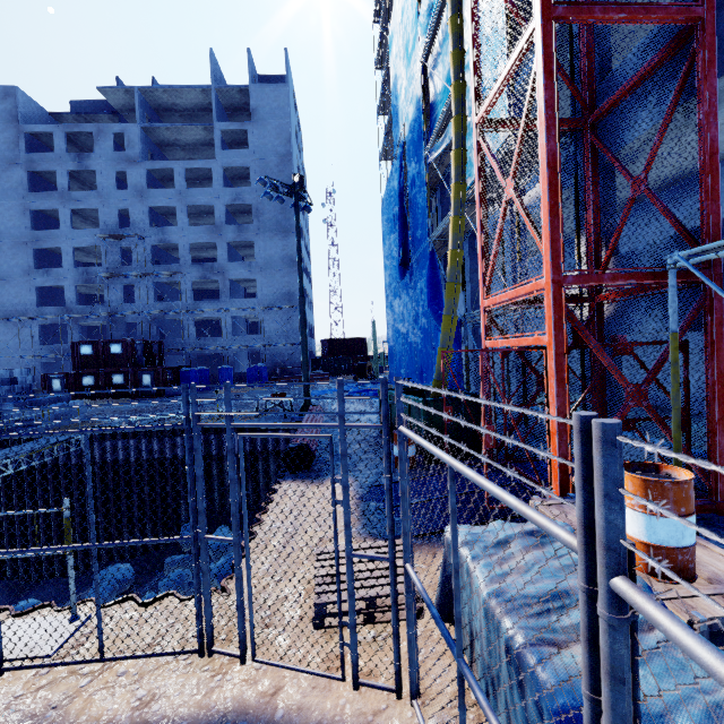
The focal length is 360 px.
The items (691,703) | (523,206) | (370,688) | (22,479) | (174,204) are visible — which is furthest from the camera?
(174,204)

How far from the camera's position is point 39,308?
38.2 meters

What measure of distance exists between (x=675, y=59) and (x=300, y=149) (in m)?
52.4

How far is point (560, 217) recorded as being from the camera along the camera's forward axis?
5508mm

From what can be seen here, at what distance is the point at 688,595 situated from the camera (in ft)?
9.62

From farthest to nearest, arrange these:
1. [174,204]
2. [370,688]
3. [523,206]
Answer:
1. [174,204]
2. [523,206]
3. [370,688]

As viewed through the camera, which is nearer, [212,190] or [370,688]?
[370,688]

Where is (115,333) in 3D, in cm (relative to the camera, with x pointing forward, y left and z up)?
(3872, 2632, 309)

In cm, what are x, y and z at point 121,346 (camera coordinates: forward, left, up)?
(3106, 2063, 131)

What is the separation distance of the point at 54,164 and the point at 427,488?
2008 inches

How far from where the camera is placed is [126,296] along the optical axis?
136 ft

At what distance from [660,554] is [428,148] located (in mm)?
17317

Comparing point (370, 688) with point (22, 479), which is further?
point (22, 479)

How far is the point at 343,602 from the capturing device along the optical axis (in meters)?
3.79

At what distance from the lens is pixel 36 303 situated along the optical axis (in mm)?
38188

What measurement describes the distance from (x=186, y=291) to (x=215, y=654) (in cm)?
4064

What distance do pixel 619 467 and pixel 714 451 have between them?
7013mm

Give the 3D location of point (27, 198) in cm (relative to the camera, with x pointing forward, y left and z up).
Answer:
(3788, 3498, 1710)

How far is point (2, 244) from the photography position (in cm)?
3784

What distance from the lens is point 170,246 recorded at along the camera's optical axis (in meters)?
41.2

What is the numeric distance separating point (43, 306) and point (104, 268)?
8.42 meters

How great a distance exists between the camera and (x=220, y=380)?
1446 inches

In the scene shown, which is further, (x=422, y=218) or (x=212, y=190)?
(x=212, y=190)
